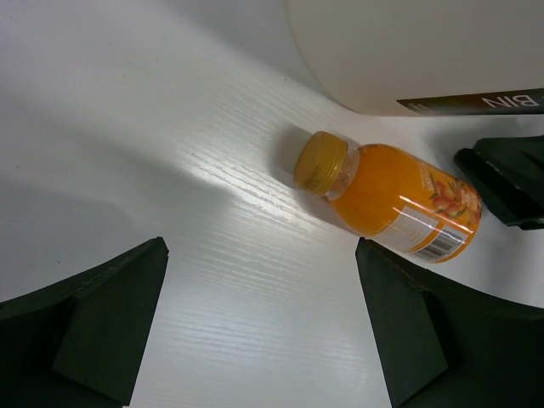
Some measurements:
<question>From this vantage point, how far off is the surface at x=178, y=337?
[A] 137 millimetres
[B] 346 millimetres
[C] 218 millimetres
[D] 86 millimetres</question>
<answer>C</answer>
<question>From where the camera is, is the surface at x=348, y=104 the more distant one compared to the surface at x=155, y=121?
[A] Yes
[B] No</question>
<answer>A</answer>
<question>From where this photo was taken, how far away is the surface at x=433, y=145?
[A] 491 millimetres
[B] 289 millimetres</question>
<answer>B</answer>
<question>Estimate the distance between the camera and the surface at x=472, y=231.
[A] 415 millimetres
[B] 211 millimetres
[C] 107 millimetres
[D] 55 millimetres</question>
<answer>B</answer>
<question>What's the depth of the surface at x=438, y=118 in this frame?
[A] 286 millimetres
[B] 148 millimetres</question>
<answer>A</answer>
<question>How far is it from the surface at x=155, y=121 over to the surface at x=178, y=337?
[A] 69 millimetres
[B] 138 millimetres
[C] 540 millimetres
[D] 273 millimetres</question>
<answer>B</answer>
